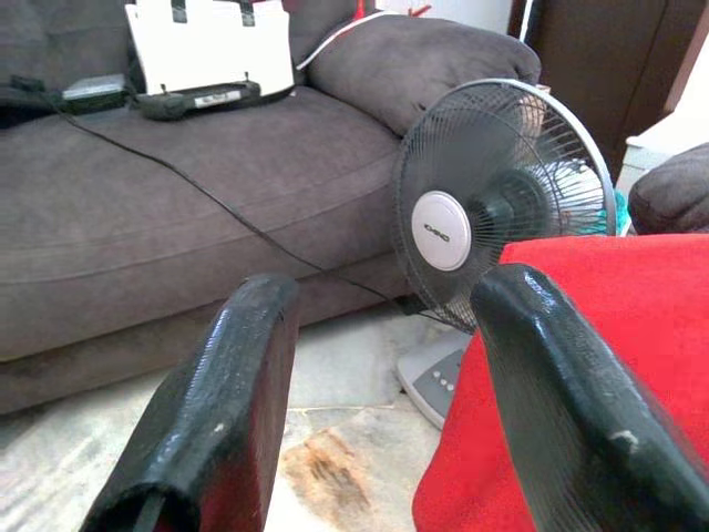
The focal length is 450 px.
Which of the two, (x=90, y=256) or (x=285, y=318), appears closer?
(x=285, y=318)

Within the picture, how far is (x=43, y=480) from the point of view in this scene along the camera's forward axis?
2.313ft

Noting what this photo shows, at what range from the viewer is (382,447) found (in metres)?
0.757

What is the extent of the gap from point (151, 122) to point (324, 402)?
1.863 feet

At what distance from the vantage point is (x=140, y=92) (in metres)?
0.824

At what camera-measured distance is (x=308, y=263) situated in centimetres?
73.6

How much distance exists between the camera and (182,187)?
2.103ft

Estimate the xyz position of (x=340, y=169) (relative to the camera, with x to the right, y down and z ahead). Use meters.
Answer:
(-0.024, -0.151, 0.704)

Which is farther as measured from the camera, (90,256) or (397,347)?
(397,347)

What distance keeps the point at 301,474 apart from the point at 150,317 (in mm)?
344

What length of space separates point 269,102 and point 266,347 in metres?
0.843

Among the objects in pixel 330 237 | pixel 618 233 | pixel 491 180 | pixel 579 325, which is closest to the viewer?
pixel 579 325

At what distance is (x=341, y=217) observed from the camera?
711 mm

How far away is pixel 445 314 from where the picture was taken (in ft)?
2.043

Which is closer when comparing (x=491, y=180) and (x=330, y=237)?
(x=491, y=180)

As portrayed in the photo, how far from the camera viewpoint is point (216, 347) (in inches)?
2.68

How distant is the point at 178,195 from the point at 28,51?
0.537 meters

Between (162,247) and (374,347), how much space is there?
0.480 meters

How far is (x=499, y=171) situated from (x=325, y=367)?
53.3 centimetres

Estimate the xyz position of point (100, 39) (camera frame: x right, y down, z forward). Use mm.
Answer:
(-501, -444, 876)

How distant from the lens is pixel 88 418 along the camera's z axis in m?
0.796

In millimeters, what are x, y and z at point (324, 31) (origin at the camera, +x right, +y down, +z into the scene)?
(-73, -534, 1021)

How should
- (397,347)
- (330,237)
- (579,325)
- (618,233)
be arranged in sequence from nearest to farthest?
(579,325), (618,233), (330,237), (397,347)
